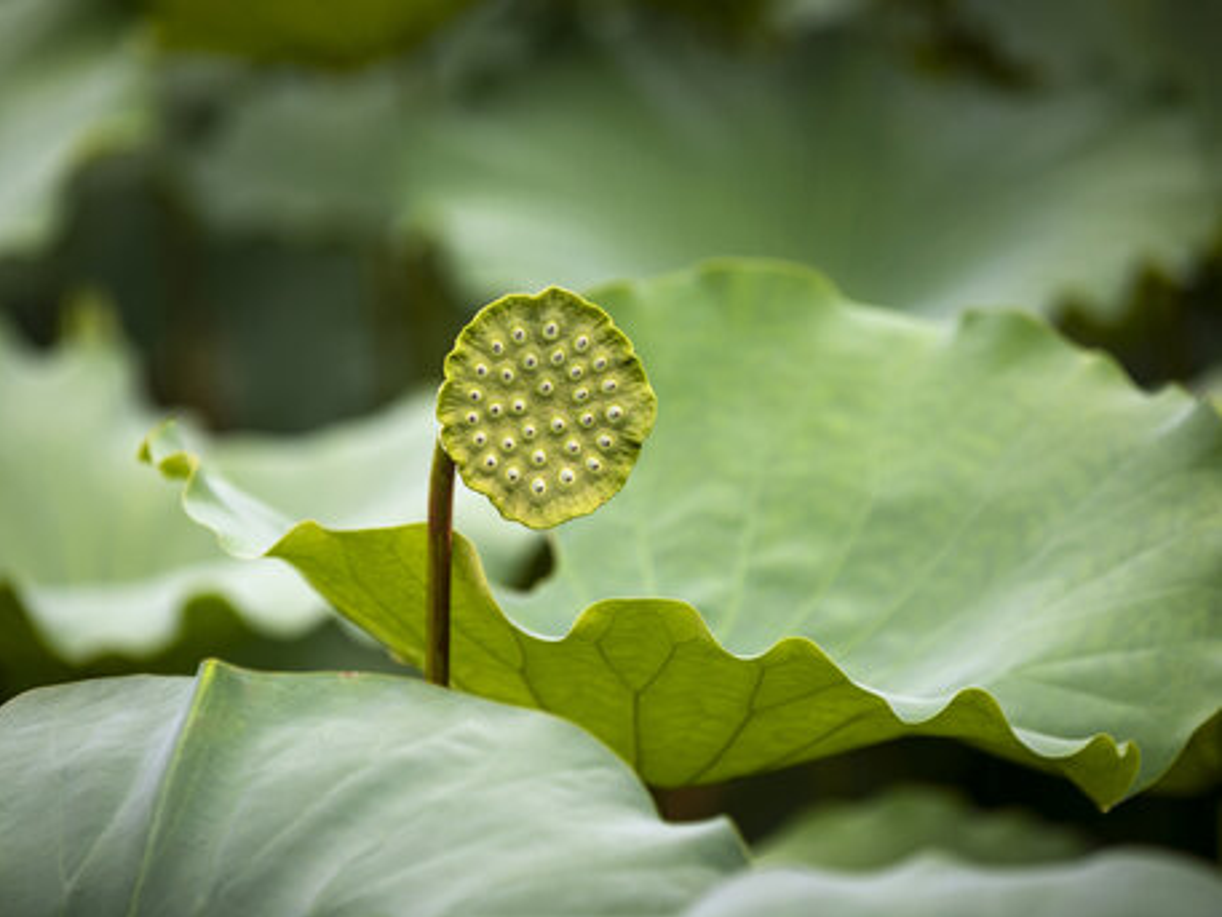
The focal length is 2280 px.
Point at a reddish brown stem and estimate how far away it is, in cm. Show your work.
Position in the image: (439, 565)
Edges: (437, 683), (439, 442)
Apparent size = sqrt((439 - 437)^2 + (683 - 442)^2) = 241 px
Actual size: about 10.0 cm
Distance = focal length * actual size / apparent size = 2280 * 10.0 / 241 = 94.6 cm
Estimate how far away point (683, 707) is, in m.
1.035
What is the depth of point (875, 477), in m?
1.183
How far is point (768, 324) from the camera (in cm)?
124.6
